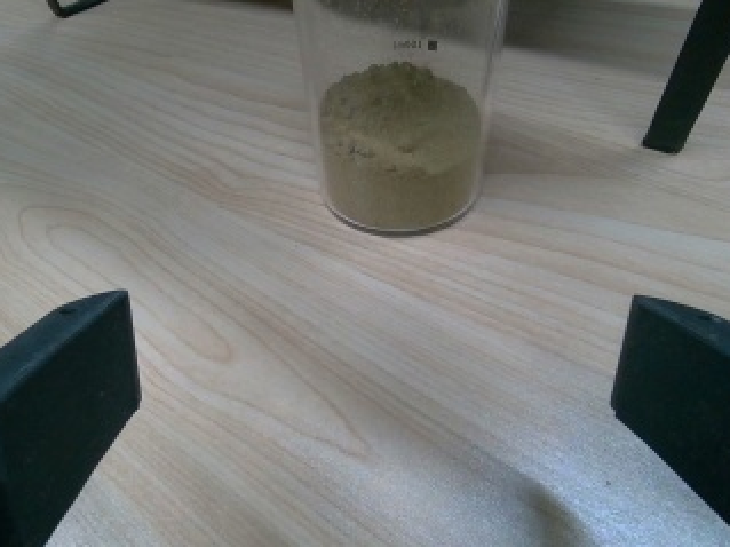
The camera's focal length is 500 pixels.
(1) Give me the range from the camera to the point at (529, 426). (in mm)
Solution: 146
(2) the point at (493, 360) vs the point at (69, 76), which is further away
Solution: point at (69, 76)
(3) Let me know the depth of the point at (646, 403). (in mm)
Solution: 87
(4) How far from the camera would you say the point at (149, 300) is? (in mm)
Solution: 185
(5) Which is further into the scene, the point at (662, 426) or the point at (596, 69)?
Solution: point at (596, 69)
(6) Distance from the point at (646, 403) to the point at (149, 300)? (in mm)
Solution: 163
